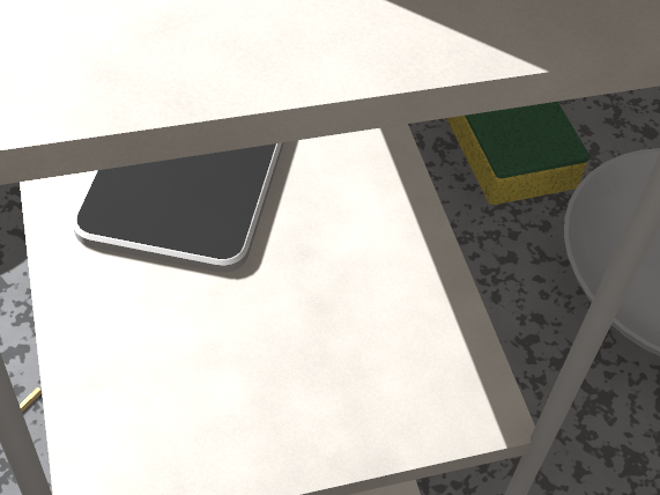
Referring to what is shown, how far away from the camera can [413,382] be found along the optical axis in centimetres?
40.1

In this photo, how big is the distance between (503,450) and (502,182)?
1.138 ft

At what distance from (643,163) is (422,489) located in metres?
0.28

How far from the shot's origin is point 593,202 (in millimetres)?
696

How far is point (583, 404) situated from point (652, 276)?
11.4 cm

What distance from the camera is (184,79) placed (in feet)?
0.71

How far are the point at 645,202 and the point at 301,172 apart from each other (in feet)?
0.70

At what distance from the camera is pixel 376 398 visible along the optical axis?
1.297 feet

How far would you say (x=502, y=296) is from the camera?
26.79 inches

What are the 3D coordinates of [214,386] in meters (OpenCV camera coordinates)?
(-0.044, 0.053, 0.394)

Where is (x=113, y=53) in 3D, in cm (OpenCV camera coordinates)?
(-4.6, -4.1, 22.0)

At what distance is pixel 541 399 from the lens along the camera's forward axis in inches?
24.99

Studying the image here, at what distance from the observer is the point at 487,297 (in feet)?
2.23

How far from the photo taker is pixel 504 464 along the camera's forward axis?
23.89 inches
